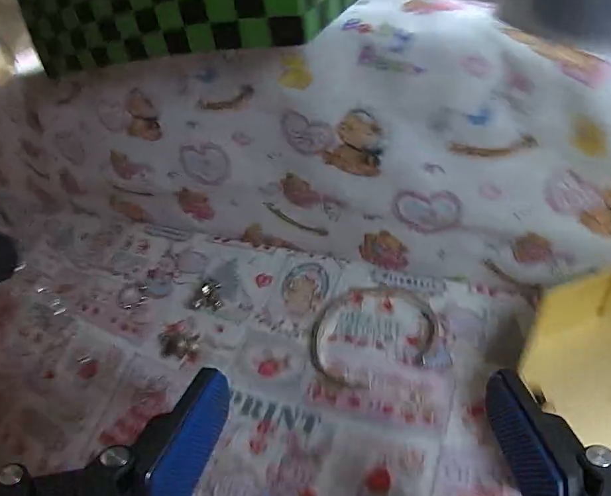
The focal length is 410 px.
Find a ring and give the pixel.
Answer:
(133, 295)

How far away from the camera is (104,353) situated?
220mm

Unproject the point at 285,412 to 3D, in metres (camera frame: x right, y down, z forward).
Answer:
(-0.011, 0.079, 0.185)

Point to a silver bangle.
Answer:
(375, 333)

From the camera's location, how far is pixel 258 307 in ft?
0.763

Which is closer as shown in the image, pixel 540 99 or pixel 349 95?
pixel 540 99

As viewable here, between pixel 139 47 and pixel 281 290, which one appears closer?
pixel 139 47

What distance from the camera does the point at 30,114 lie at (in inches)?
10.13

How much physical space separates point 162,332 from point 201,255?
0.062 meters

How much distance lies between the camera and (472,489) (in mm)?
143

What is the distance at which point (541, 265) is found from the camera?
19.3 centimetres

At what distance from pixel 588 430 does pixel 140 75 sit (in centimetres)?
29.4

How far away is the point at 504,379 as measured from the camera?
0.095 metres

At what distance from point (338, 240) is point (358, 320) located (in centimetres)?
5.2

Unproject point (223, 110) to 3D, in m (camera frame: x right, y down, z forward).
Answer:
(-0.044, -0.071, 0.200)

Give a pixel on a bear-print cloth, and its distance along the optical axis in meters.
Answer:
(428,151), 0.174 meters

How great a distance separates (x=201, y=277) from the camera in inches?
9.98

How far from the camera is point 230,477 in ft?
0.538

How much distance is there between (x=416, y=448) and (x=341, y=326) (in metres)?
0.077

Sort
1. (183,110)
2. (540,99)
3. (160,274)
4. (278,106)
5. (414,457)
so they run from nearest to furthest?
(540,99), (414,457), (278,106), (183,110), (160,274)
